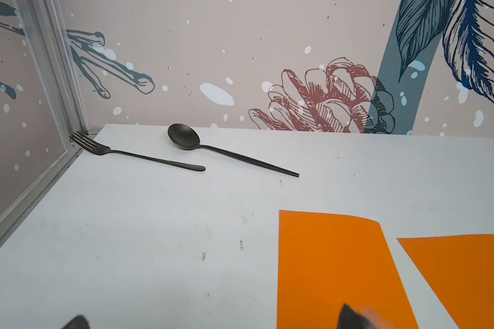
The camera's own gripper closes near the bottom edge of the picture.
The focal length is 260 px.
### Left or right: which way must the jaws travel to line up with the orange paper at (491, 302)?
Right

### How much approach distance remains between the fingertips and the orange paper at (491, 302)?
9 centimetres

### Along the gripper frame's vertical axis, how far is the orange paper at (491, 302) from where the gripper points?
Down 10 centimetres

